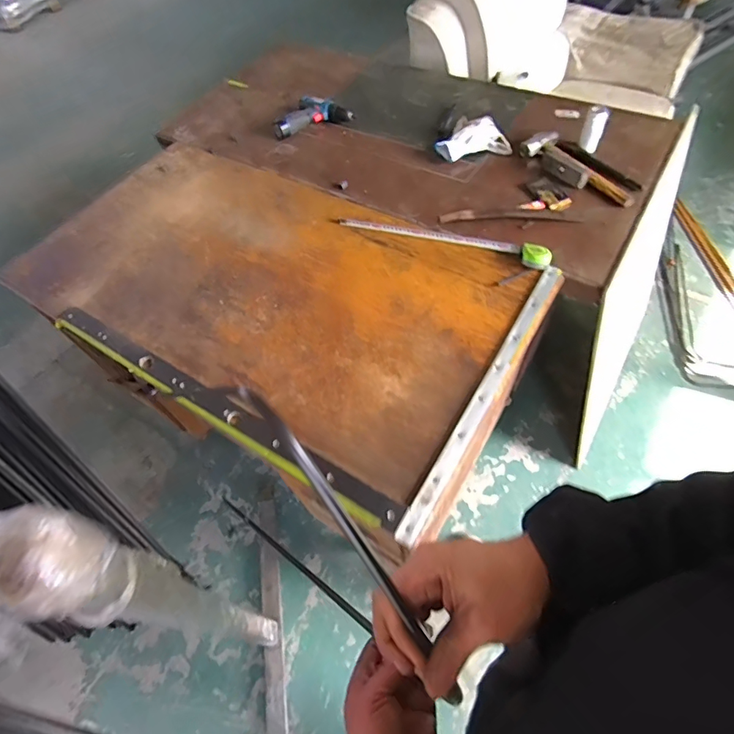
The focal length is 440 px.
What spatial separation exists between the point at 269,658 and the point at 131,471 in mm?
814

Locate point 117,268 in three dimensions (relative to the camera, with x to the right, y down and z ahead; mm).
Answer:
(-599, -237, 1067)

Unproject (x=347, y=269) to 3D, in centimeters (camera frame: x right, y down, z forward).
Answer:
(-4.4, -22.2, 101.2)

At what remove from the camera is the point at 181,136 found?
4.491 ft

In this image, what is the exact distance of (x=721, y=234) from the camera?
196.9 cm

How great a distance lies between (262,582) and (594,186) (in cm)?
140.8

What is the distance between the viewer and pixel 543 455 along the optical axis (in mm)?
1495

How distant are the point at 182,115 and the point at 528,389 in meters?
1.503

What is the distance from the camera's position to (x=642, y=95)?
193.7cm

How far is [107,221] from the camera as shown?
1173 millimetres

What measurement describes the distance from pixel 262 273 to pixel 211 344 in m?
0.213

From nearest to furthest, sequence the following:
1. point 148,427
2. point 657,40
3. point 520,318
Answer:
point 520,318 < point 148,427 < point 657,40

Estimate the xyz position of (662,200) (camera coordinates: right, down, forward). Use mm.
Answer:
(1111, -627, 1670)

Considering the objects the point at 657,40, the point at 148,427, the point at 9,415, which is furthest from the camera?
the point at 657,40

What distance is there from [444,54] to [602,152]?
816 millimetres

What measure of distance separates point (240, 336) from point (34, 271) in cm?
60.1

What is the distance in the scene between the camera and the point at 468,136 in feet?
3.936

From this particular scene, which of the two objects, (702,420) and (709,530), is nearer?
(709,530)

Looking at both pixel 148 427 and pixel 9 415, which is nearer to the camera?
pixel 9 415

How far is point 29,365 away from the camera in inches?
76.24

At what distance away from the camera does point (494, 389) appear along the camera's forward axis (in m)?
0.804

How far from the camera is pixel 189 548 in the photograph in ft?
4.747

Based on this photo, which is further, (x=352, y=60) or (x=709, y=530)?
(x=352, y=60)
